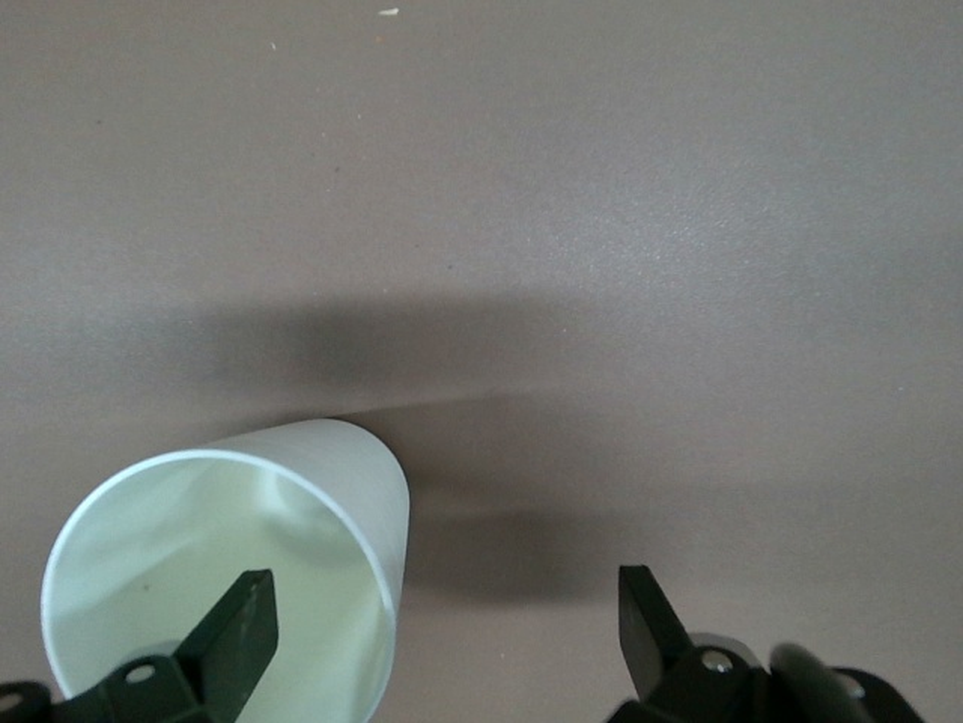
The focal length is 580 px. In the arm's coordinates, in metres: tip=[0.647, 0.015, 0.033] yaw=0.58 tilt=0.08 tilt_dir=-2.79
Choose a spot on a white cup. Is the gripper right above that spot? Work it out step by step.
White cup: pixel (202, 518)
Spot straight below the gripper: (462, 522)
Offset right in the picture ≈ -0.077 m
Offset up in the picture ≈ 0.011 m
Picture right, in the arm's axes = (cos(yaw), sin(yaw)) = (cos(0.58), sin(0.58)) = (0.836, 0.548)
Picture up, in the arm's axes = (-sin(yaw), cos(yaw)) = (-0.548, 0.836)
Move = offset right × picture right + offset up × picture up = -0.077 × (0.836, 0.548) + 0.011 × (-0.548, 0.836) = (-0.070, -0.033) m
New position = tip + move = (0.647, 0.015) + (-0.070, -0.033) = (0.577, -0.018) m
Length of the move = √((-0.070)² + (-0.033)²) = 0.077 m
Lined up (within 0.02 m)? 0.077 ≥ 0.02, so no
